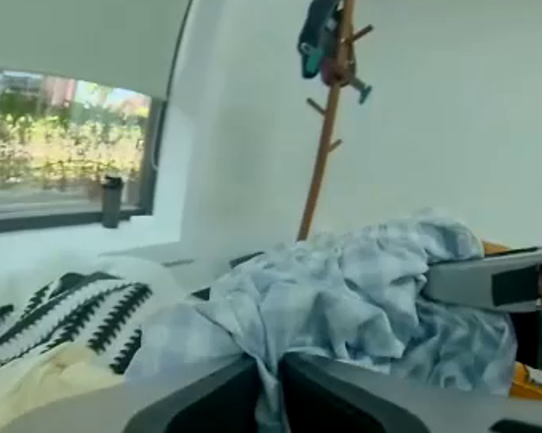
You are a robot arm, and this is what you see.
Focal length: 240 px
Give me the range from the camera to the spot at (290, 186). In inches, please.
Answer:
Roughly 57.1 in from the viewpoint.
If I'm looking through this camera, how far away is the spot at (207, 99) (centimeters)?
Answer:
Close to 83.2 cm.
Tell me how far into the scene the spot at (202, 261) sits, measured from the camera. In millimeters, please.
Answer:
I'd say 1051 mm.
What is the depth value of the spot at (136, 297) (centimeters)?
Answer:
Roughly 47.2 cm from the viewpoint.
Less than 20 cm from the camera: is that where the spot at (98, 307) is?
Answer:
no
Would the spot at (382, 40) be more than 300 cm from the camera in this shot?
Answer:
no
